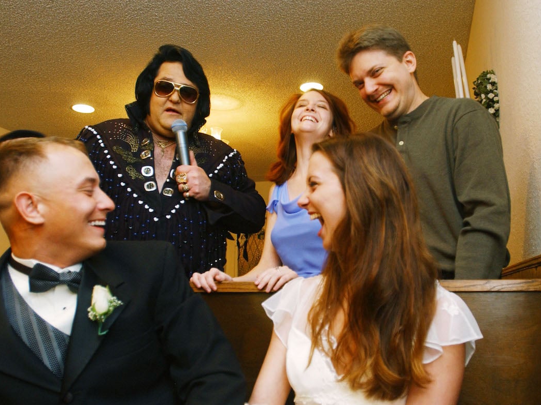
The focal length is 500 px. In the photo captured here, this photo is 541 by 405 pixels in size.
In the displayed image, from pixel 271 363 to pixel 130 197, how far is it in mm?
963

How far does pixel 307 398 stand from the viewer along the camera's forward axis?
4.08ft

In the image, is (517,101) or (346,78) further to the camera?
(346,78)

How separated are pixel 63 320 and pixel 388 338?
31.5 inches

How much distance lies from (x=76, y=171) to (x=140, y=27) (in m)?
2.66

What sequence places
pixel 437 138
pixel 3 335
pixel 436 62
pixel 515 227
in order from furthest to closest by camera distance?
1. pixel 436 62
2. pixel 515 227
3. pixel 437 138
4. pixel 3 335

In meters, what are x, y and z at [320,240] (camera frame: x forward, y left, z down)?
(1.96, -0.19, 0.15)

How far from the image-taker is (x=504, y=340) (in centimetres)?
141

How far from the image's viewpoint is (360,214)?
4.19 ft

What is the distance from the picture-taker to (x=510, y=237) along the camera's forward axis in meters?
2.47

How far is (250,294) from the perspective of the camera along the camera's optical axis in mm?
1640

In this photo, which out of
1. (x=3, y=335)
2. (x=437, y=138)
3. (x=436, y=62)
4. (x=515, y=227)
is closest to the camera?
(x=3, y=335)

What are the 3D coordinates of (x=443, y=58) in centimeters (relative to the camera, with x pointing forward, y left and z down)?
(416, -142, -118)

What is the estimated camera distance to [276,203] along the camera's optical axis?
85.4 inches

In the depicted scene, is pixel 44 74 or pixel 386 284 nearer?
pixel 386 284

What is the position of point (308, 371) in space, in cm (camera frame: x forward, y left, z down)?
(126, -9, 42)

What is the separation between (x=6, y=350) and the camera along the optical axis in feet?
3.85

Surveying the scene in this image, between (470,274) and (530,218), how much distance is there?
53 cm

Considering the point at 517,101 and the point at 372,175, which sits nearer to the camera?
the point at 372,175

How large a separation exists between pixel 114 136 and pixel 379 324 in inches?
54.0

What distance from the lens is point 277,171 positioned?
7.48ft

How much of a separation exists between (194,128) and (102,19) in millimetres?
1877

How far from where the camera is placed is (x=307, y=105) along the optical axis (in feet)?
7.25
